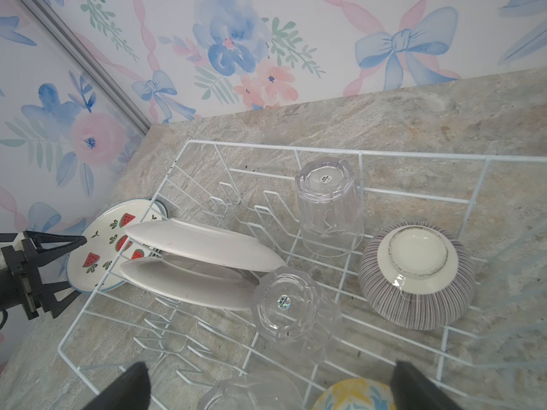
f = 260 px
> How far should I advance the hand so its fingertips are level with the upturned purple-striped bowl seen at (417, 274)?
0.131 meters
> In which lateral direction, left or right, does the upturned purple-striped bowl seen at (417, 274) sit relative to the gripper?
right
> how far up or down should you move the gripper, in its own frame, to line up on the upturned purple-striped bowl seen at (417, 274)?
down 0.054 meters
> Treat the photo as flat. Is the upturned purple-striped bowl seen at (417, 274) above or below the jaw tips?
above
